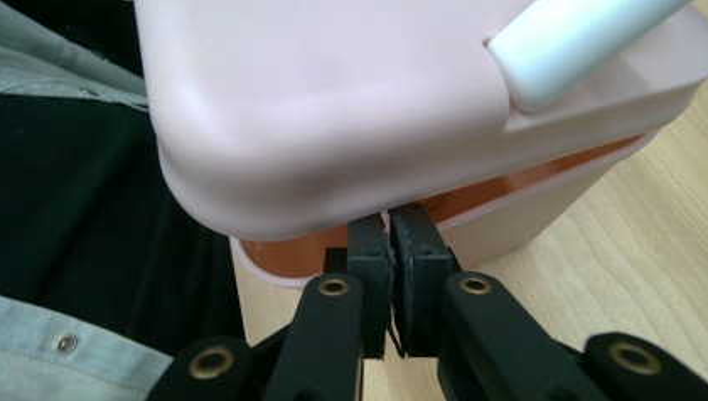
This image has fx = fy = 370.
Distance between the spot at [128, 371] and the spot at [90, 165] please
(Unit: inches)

About 5.7in apart.

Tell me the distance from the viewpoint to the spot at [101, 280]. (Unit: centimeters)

Roughly 23.0cm.

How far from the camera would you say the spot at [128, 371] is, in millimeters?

I'd say 218mm.

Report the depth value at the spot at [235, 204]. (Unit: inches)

Somewhere near 2.9in.

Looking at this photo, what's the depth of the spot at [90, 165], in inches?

Its depth is about 10.2in.

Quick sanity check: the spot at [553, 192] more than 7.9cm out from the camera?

yes

